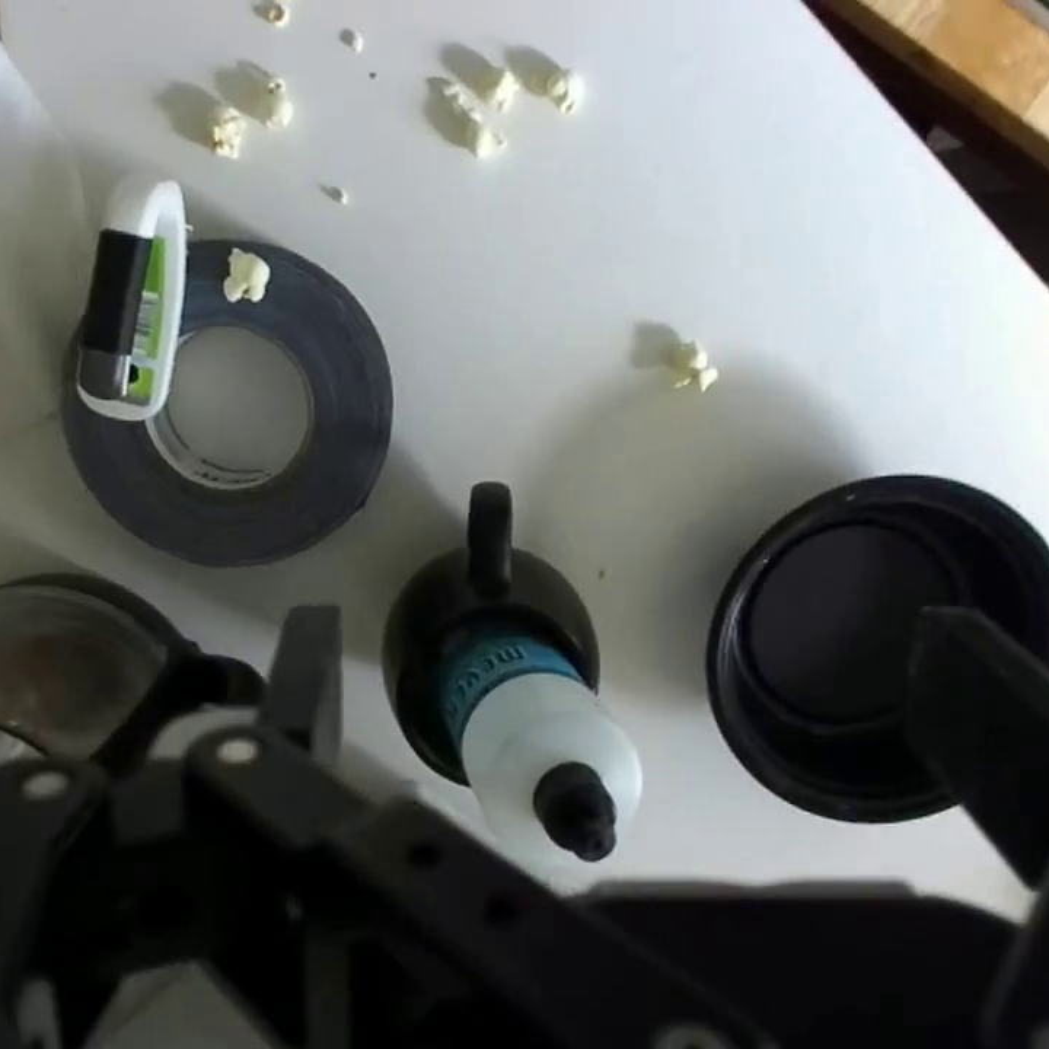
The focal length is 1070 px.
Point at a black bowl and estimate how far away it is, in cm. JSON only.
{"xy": [835, 628], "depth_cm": 57.1}
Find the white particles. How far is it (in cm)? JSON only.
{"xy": [487, 133], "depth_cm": 50.9}
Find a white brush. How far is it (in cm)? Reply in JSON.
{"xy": [168, 277], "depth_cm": 45.0}
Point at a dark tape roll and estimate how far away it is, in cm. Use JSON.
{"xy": [340, 414], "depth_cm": 50.0}
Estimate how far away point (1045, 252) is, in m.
0.63
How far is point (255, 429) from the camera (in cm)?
54.5
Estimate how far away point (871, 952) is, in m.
0.09
